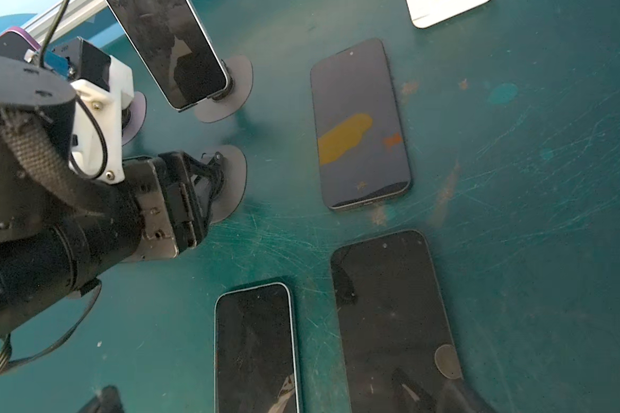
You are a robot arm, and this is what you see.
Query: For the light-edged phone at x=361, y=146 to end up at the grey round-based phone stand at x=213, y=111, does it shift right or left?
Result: left
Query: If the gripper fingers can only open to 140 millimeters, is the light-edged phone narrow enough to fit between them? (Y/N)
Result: Y
